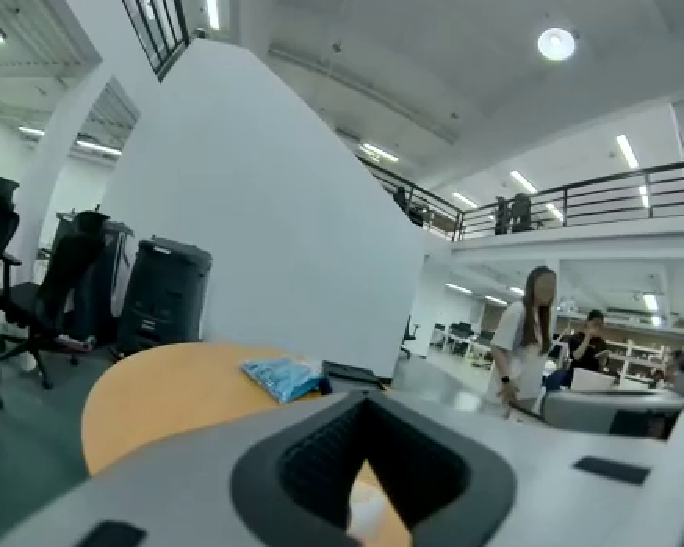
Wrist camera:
The z-distance from the camera to the table seen at <165, 400> is 0.45 metres.
The distance from the camera to the spot at <509, 206> comes out to 3.54 metres.
Of the pair the spot at <553, 162> and the spot at <417, 262>, the one farther out is the spot at <553, 162>.
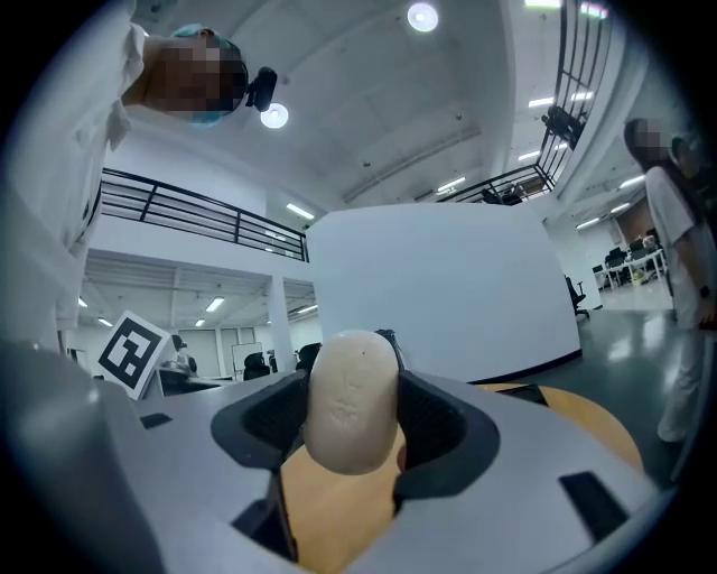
The z-distance from the camera to the spot at <214, 209> is 2.20 metres.
The distance from the camera to the spot at <364, 142> comes out to 3.42 metres.
Of the pair the spot at <384, 197> and the spot at <454, 209>, the one farther out is the spot at <384, 197>.
